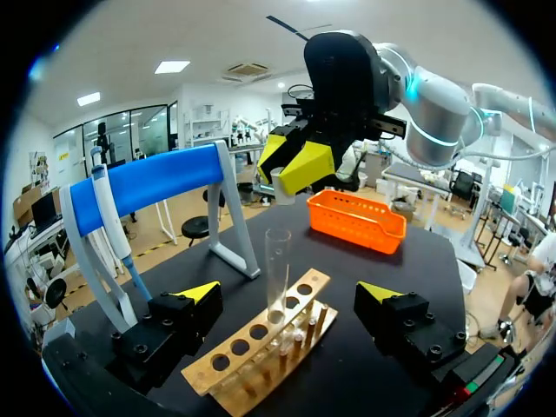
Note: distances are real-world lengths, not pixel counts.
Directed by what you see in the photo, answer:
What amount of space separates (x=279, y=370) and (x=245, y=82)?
18.250 ft

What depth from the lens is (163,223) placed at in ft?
7.024

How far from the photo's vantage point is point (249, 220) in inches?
23.79

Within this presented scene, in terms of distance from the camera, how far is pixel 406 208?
193.0cm

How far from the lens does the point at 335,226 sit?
50.0 cm

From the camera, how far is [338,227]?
1.630 ft

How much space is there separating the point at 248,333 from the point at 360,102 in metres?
0.267

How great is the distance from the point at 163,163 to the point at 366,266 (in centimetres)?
46.0

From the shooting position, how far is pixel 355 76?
0.118 m

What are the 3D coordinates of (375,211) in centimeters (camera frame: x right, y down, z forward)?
(28.7, -1.8, 54.8)

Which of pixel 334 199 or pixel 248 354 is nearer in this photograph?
pixel 248 354

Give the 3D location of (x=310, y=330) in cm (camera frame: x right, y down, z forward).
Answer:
(3.2, 15.2, 21.2)

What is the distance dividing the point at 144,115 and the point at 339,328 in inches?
246.70

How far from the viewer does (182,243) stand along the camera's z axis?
1747mm

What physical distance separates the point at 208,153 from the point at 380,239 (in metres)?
0.436

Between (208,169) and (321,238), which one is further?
(321,238)

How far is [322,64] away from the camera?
0.411 ft

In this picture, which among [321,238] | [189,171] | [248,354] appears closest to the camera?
[248,354]

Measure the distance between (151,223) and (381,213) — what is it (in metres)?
2.709

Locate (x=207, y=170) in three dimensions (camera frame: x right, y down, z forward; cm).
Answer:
(-13.2, -7.7, 28.0)

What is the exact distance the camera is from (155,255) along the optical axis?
1519 mm

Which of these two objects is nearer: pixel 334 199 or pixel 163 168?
pixel 163 168

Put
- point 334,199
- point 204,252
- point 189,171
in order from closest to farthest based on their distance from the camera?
point 189,171 → point 204,252 → point 334,199
